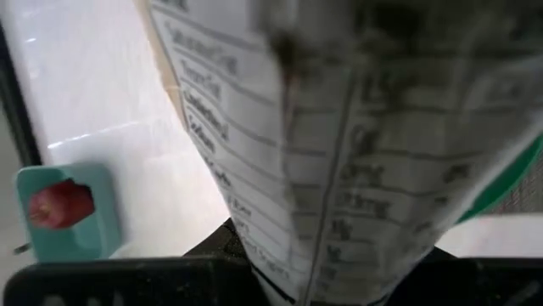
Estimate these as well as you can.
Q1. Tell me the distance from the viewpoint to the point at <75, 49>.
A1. It's about 37.5 cm away.

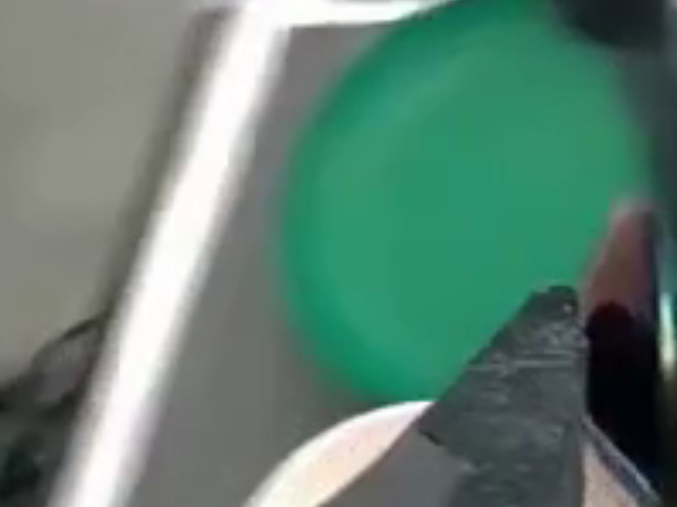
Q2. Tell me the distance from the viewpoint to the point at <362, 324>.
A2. It's about 55.8 cm away.

